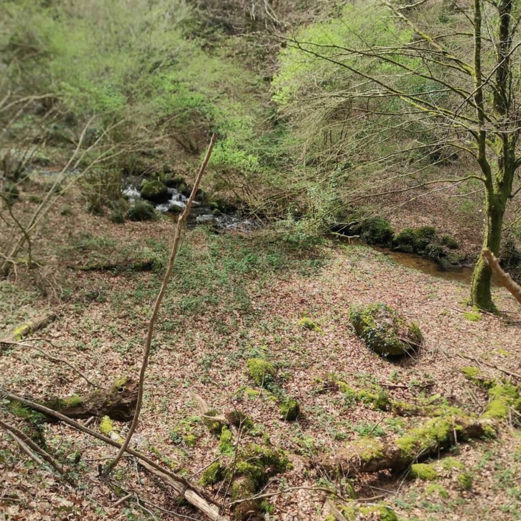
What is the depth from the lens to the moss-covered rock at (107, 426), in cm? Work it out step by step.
Edge pixels: (106, 415), (106, 435)
Physical size across the line of sight ≈ 28.2 cm
Size in the image = 435 - 415 = 20 px
Focal length ≈ 380 px
Distance from the camera = focal length × physical size / size in the image = 380 × 28.2 / 20 = 535.8 cm
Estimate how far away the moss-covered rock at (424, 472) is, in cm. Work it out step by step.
Edge pixels: (410, 468), (438, 474)
Physical size across the line of sight ≈ 37.2 cm
Size in the image = √((438 - 410)² + (474 - 468)²) = 29 px
Distance from the camera = focal length × physical size / size in the image = 380 × 37.2 / 29 = 487.4 cm
